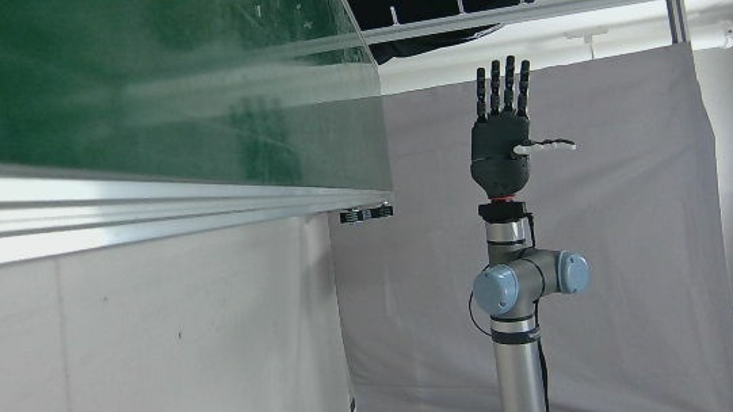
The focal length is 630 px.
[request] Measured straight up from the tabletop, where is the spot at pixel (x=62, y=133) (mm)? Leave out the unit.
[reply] 0
